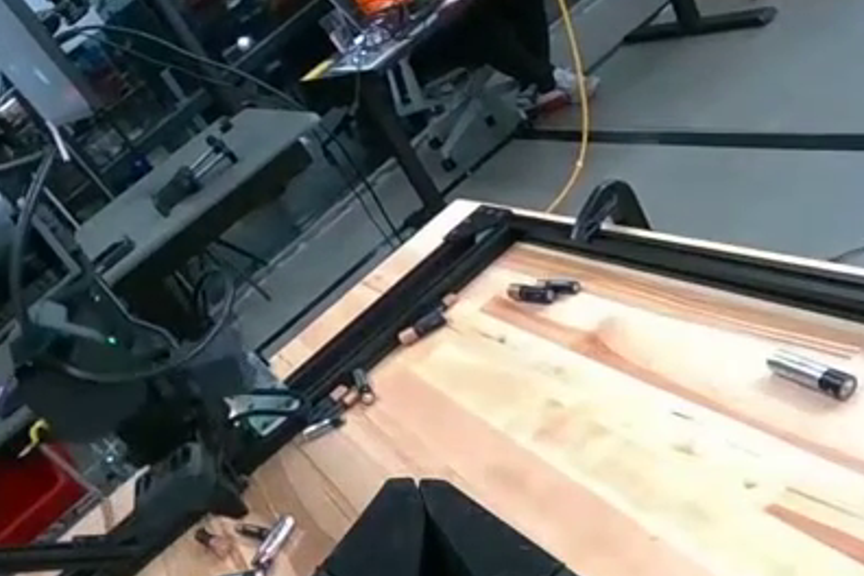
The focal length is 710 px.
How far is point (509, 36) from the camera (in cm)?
272.1
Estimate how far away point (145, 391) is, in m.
0.435
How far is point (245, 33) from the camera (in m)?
3.223
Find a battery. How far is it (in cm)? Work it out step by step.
Position in the image: (804, 372)
Edges: (771, 358), (854, 390)
Size in the image = sqrt((854 - 771)^2 + (390 - 358)^2) = 89 px
Actual size ≈ 5.0 cm
Depth = focal length * actual size / size in the image = 710 * 5.0 / 89 = 39.9 cm
